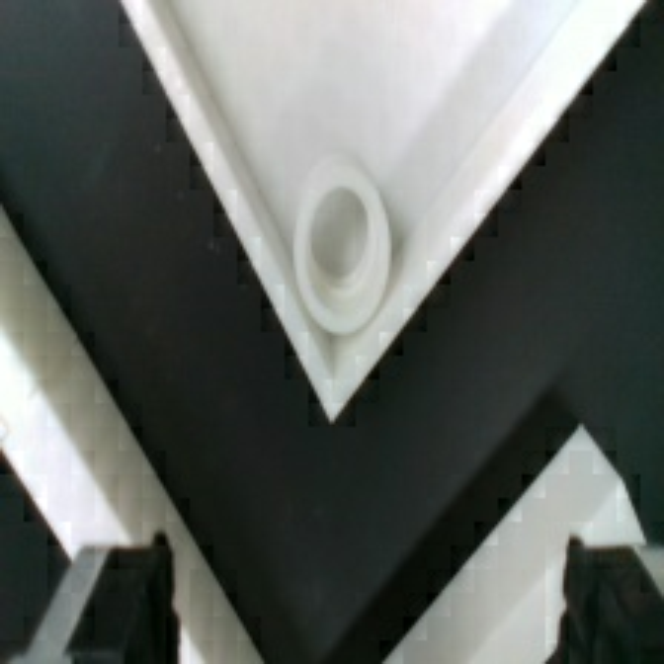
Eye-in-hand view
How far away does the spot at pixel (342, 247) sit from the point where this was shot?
18cm

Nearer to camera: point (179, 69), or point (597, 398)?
Point (179, 69)

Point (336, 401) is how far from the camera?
16cm

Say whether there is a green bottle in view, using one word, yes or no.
No

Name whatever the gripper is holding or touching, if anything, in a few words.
Nothing clearly visible

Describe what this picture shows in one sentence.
A wrist or gripper camera looks at a dark surface with a white, raised-edge piece holding a white ring-shaped part in its corner, other white pieces nearby, and dark gripper fingers at the bottom edges.

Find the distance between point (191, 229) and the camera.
18cm

